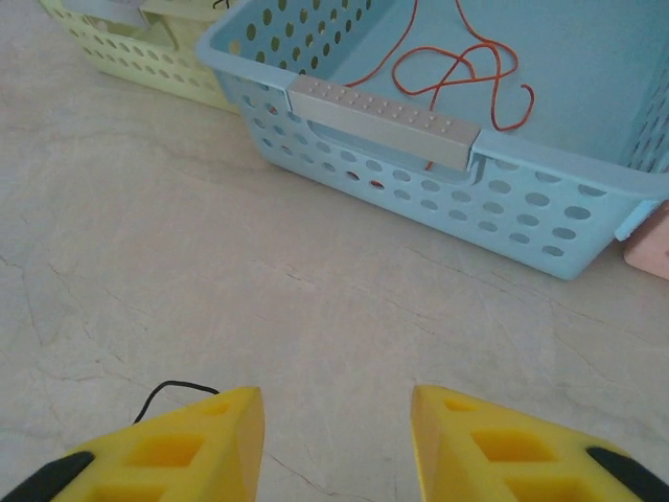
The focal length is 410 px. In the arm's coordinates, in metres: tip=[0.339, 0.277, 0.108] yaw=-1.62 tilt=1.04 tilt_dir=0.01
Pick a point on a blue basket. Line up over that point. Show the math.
Blue basket: pixel (541, 194)
Where the gripper would land: (360, 459)
Offset right in the picture: about 0.075 m
Offset up in the picture: about 0.082 m
Picture right, in the arm's axes = (cos(yaw), sin(yaw)) = (cos(-1.62), sin(-1.62)) = (-0.049, -0.999)
Picture up, in the arm's axes = (-sin(yaw), cos(yaw)) = (0.999, -0.049)
Move = offset right * picture right + offset up * picture up = 0.075 * (-0.049, -0.999) + 0.082 * (0.999, -0.049) = (0.078, -0.079) m
Goal = tip + move = (0.339, 0.277) + (0.078, -0.079) = (0.417, 0.198) m
Distance to move = sqrt(0.078^2 + (-0.079)^2) = 0.111 m
Already lined up (within 0.02 m)? 0.111 >= 0.02, so no
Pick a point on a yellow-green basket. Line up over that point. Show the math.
Yellow-green basket: pixel (152, 54)
Where the gripper would land: (360, 459)
Offset right in the picture: about -0.130 m
Offset up in the picture: about 0.246 m
Picture right, in the arm's axes = (cos(yaw), sin(yaw)) = (cos(-1.62), sin(-1.62)) = (-0.049, -0.999)
Picture up, in the arm's axes = (-sin(yaw), cos(yaw)) = (0.999, -0.049)
Move = offset right * picture right + offset up * picture up = -0.130 * (-0.049, -0.999) + 0.246 * (0.999, -0.049) = (0.252, 0.118) m
Goal = tip + move = (0.339, 0.277) + (0.252, 0.118) = (0.591, 0.395) m
Distance to move = sqrt(0.252^2 + 0.118^2) = 0.278 m
Already lined up (within 0.02 m)? 0.278 >= 0.02, so no
